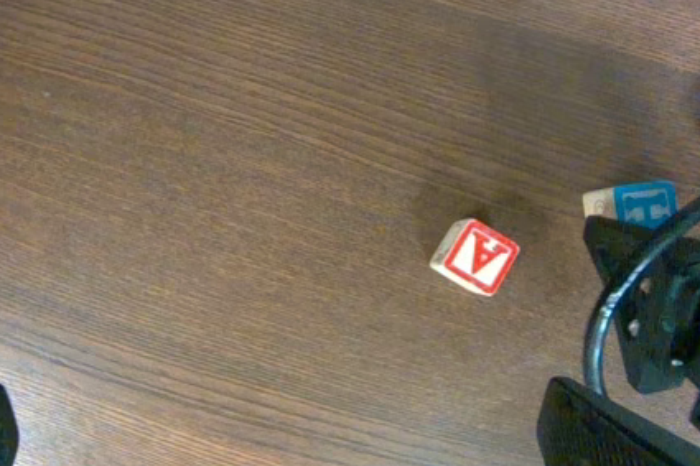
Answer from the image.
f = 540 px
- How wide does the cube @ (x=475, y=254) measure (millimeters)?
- approximately 35 mm
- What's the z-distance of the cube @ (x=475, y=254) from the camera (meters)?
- approximately 0.271 m
